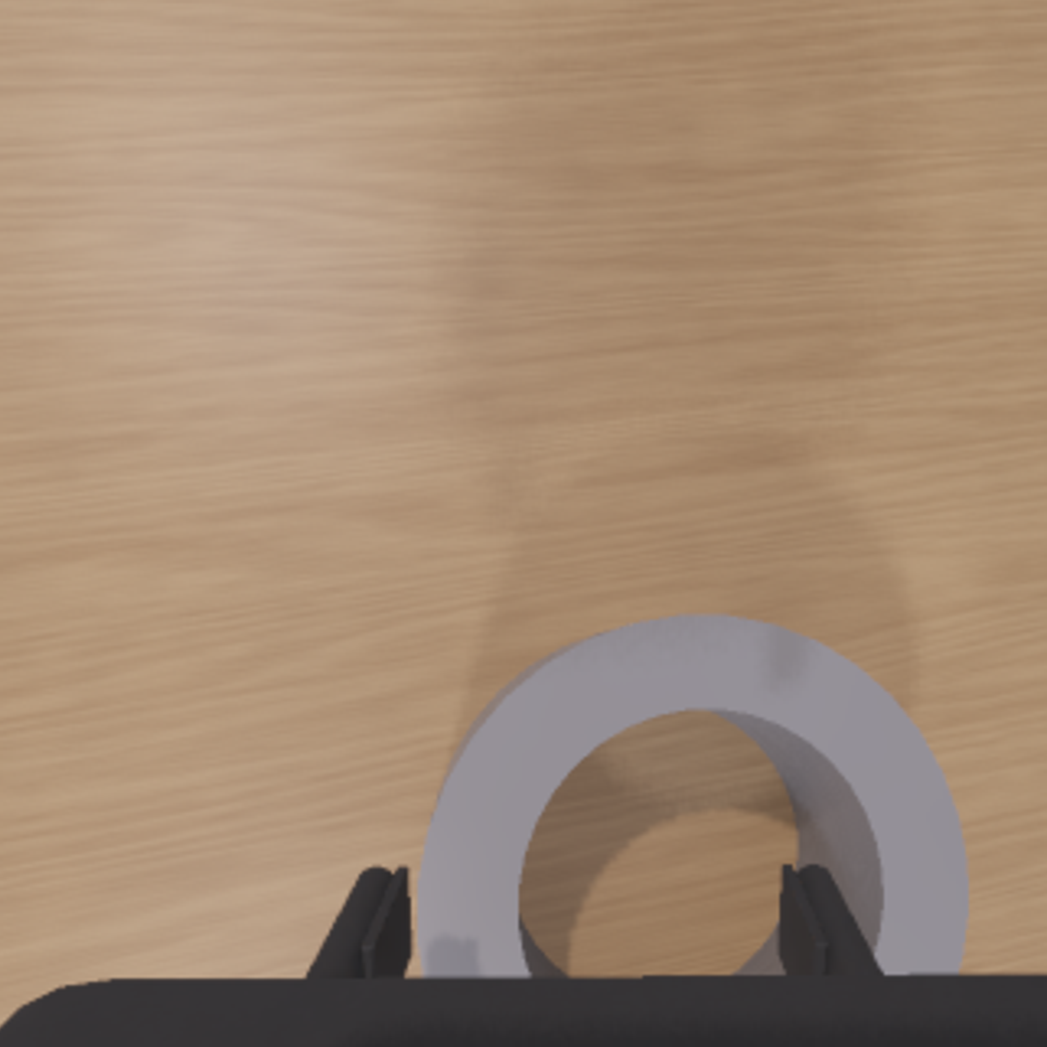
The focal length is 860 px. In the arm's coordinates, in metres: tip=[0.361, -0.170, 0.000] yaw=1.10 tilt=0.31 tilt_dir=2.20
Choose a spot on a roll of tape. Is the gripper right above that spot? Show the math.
Roll of tape: at (634, 673)
Where the gripper would land: (548, 818)
Error right in the image ≈ 0.014 m
Error up in the image ≈ 0.036 m
Image right, in the arm's axes = (cos(yaw), sin(yaw)) = (cos(1.10), sin(1.10)) = (0.454, 0.891)
Image up, in the arm's axes = (-sin(yaw), cos(yaw)) = (-0.891, 0.454)
Move = error right * image right + error up * image up = 0.014 * (0.454, 0.891) + 0.036 * (-0.891, 0.454) = (-0.026, 0.029) m
New position = tip + move = (0.361, -0.170) + (-0.026, 0.029) = (0.335, -0.141) m
Distance to move = sqrt((-0.026)^2 + 0.029^2) = 0.039 m
Lined up (within 0.02 m)? 0.039 >= 0.02, so no
